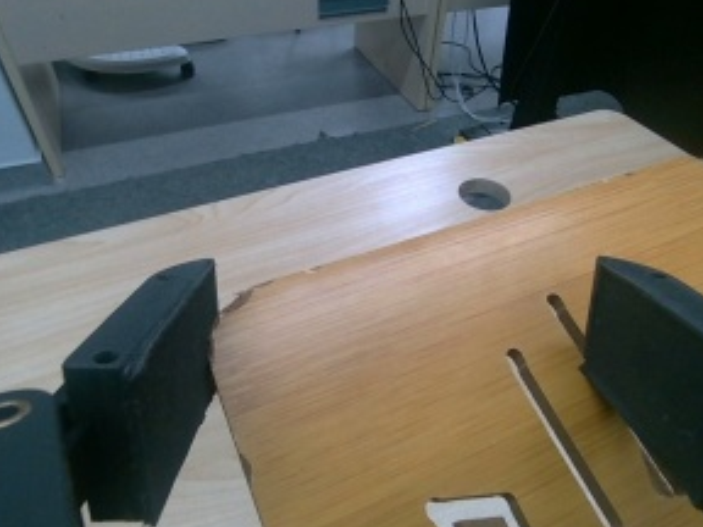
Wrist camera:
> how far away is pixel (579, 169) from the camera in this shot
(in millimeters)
The camera is 534 mm from pixel (579, 169).
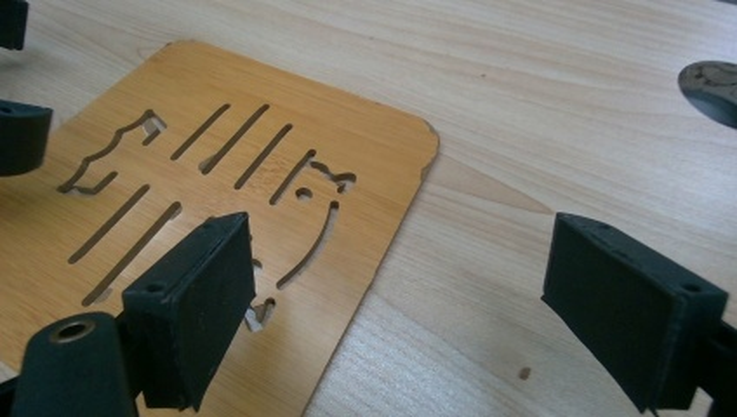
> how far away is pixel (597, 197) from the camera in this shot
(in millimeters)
The camera is 139 mm from pixel (597, 197).
